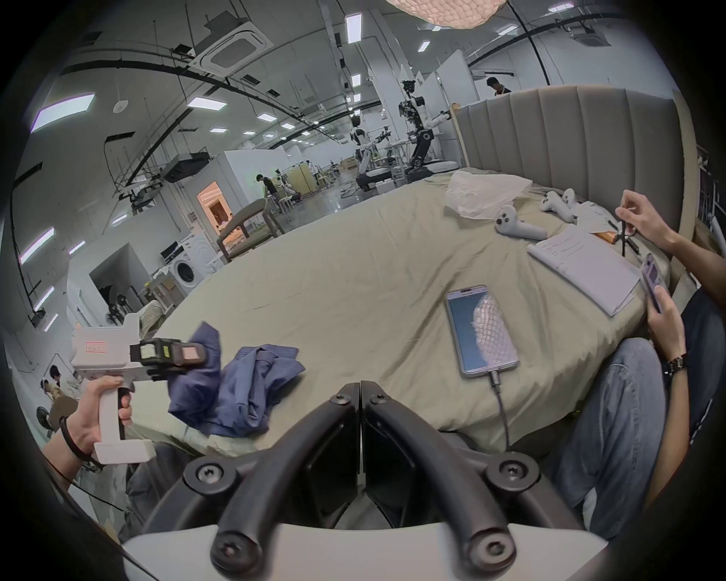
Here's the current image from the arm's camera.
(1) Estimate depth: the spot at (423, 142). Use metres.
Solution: 2.220 metres
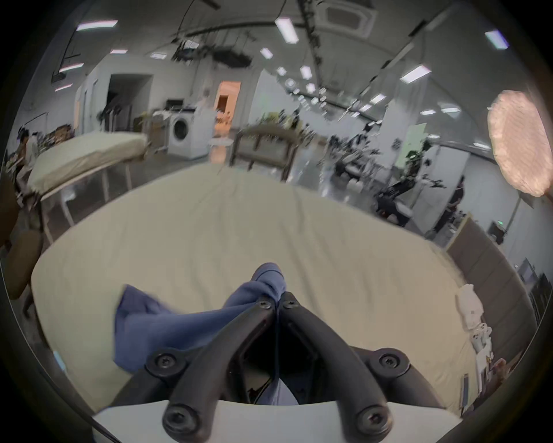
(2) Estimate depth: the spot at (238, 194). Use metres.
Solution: 0.682 metres
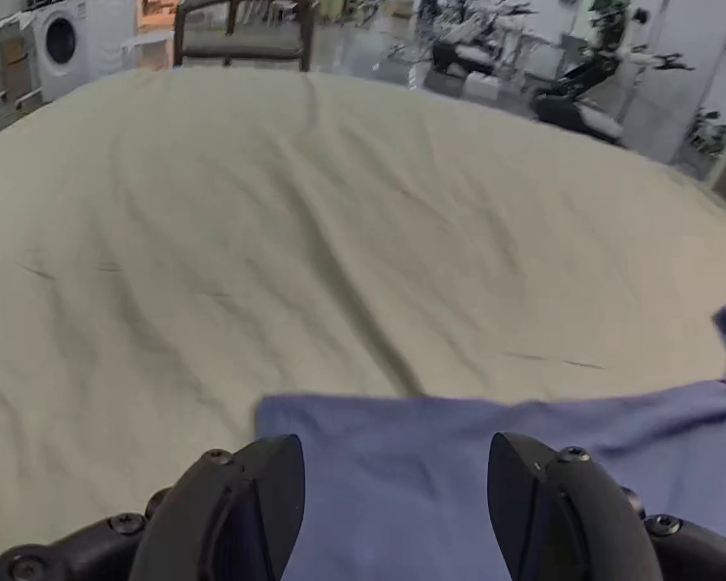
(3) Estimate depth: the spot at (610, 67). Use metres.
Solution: 1.852 metres
